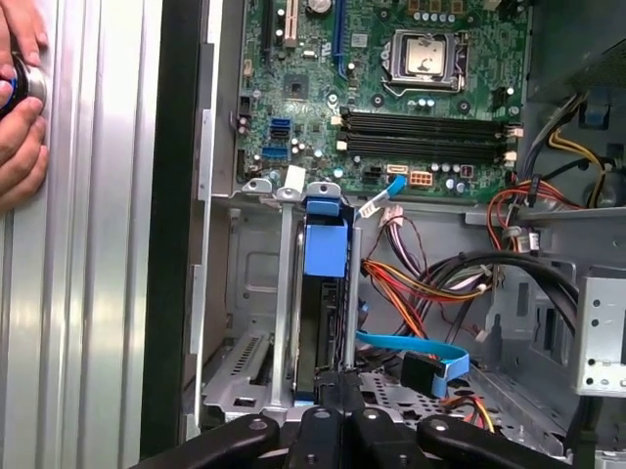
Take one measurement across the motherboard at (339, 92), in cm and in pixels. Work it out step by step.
Actual span ~ 24.5 cm
Edge pixels: (241, 87), (521, 102)
Span in the image = sqrt((521 - 241)**2 + (102 - 87)**2) = 280 px
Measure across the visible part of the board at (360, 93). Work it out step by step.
Actual span ~ 24.5 cm
Edge pixels: (241, 86), (521, 103)
Span in the image = sqrt((521 - 241)**2 + (103 - 86)**2) = 281 px
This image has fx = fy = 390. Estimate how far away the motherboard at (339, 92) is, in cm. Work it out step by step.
Distance = focal length * actual span / span in the image = 390 * 24.5 / 280 = 34.1 cm
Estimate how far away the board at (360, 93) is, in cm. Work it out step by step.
Distance = focal length * actual span / span in the image = 390 * 24.5 / 281 = 34.0 cm
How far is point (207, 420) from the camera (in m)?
0.19
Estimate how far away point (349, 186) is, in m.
0.34
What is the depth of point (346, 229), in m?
0.20
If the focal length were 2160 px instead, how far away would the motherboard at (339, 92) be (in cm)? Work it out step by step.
Distance = focal length * actual span / span in the image = 2160 * 24.5 / 280 = 189.0 cm
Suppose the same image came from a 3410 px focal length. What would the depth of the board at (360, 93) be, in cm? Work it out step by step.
Distance = focal length * actual span / span in the image = 3410 * 24.5 / 281 = 297.3 cm
